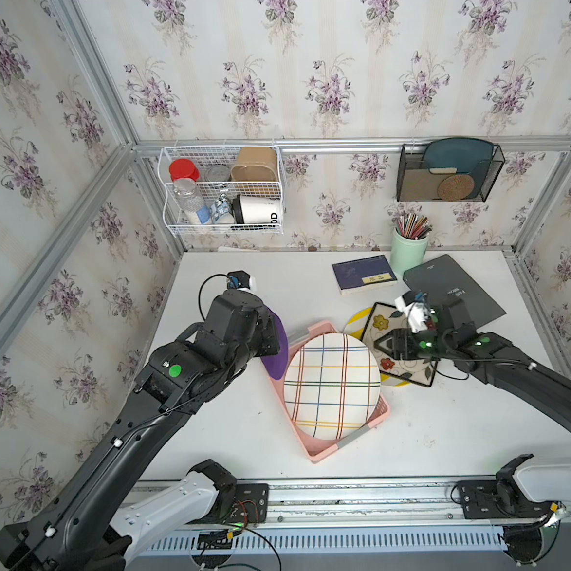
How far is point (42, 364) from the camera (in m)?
0.694
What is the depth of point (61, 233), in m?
0.716
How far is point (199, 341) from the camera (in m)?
0.478
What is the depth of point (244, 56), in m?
0.828
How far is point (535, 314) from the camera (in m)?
1.085
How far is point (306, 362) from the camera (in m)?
0.916
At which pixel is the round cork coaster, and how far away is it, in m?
(453, 187), 0.996 m
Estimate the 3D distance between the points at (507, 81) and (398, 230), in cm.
45.9
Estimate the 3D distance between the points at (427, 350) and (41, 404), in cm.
74.4
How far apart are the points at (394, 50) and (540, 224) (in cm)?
71.8
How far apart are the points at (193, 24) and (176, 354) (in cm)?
74.3
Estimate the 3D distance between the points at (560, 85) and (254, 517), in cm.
121.1
